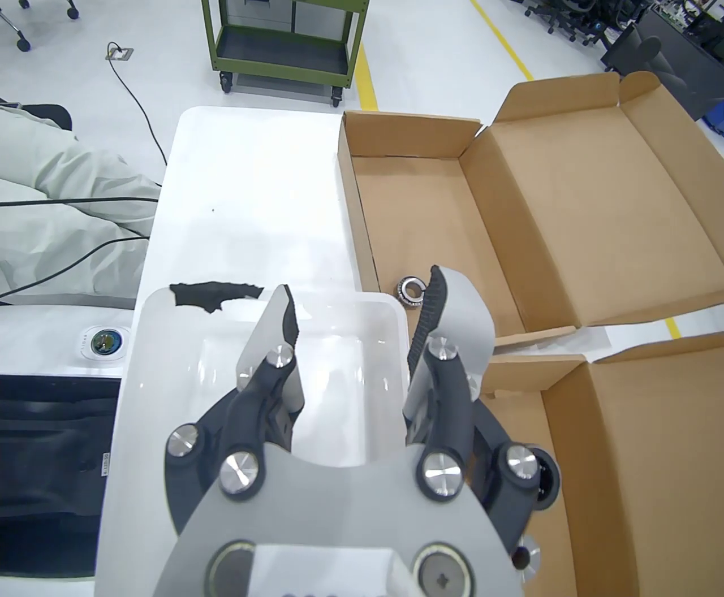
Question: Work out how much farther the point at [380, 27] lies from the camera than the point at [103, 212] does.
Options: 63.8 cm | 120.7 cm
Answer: 120.7 cm

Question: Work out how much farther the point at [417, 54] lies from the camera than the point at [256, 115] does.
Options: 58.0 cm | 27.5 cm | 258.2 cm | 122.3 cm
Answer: 122.3 cm

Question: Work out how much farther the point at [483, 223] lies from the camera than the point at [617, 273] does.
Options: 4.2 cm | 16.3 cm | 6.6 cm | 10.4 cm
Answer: 10.4 cm

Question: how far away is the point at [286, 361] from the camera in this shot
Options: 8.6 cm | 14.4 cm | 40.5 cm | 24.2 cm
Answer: 8.6 cm

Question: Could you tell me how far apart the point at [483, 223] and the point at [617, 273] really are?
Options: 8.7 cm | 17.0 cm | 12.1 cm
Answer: 17.0 cm

